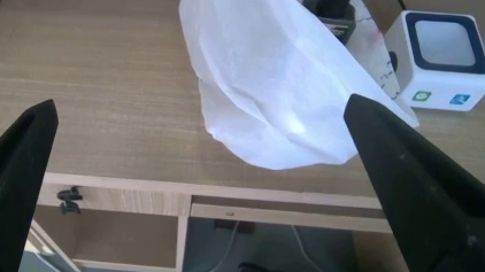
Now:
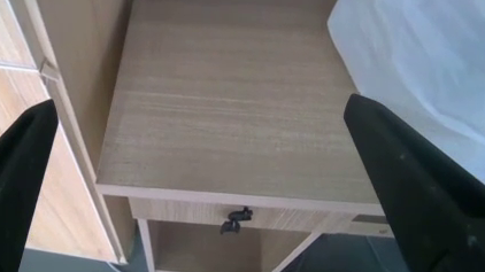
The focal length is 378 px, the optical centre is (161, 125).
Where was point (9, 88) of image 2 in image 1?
out of view
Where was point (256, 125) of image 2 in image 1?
[88, 108]
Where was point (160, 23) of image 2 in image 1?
[24, 12]
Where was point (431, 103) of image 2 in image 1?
[226, 83]
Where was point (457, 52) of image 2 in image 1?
[246, 33]
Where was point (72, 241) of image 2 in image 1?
out of view
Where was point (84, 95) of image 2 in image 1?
out of view
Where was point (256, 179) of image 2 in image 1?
[72, 158]
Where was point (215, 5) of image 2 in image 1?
out of view
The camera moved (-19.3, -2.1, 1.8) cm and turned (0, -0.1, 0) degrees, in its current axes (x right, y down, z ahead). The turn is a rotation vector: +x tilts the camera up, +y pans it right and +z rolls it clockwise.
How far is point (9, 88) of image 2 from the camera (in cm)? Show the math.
In image 1: out of view, so can't triangulate
Depth: about 36.7 cm
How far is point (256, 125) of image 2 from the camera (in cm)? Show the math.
In image 1: (88, 108)
Lens distortion: small
Corrected for the turn = (88, 108) rotated by (0, 0.1, 0) degrees = (89, 108)
Shift in x = 89 - 256 = -167 px
Pixels from centre = 89 - 161 = -72 px
Depth = (focal length * move right - pixels from centre * move ahead) / shift = (378 * (-19.3) - (-72) * 1.8) / (-167) = (-7295.4 - (-129.6)) / (-167) = -7165.8 / (-167) = 42.9 cm
